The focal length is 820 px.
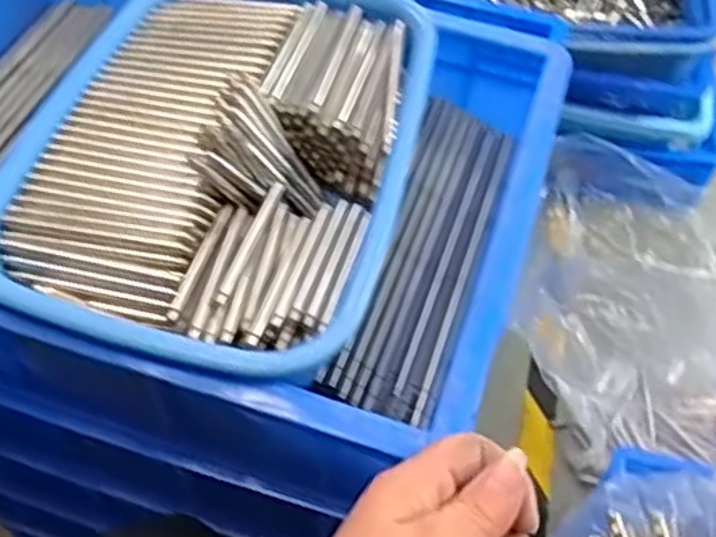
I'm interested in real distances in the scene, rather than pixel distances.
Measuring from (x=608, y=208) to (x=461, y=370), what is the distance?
29.04 inches

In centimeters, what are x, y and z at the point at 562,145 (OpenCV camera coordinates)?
(25.2, -15.2, 99.6)

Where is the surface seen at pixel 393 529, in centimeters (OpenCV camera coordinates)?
(1.3, 9.6, 30.6)

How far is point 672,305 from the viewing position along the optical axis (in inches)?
38.89

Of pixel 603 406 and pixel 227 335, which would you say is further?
pixel 603 406

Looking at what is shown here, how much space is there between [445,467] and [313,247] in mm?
155

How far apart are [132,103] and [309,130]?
0.349ft

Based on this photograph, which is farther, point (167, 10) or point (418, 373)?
point (167, 10)

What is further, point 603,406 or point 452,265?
point 603,406

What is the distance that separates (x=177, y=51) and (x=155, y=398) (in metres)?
0.219

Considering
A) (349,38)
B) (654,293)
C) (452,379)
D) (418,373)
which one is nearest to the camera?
(452,379)

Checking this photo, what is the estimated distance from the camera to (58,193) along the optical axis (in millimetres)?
451

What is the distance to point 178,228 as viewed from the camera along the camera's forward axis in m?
0.445

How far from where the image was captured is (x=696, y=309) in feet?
3.204

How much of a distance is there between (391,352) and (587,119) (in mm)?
623

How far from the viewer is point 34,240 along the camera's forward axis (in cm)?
43.2

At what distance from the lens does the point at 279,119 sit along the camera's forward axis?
0.500 meters

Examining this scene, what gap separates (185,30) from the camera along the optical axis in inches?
21.00

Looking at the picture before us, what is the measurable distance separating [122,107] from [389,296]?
0.195 meters

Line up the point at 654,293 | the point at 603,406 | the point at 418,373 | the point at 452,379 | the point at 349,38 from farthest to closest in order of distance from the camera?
the point at 654,293
the point at 603,406
the point at 349,38
the point at 418,373
the point at 452,379

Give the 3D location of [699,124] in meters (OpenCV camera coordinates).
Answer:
(0.430, -0.181, 1.010)

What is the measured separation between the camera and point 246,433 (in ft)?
1.468

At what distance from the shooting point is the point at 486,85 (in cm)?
56.7
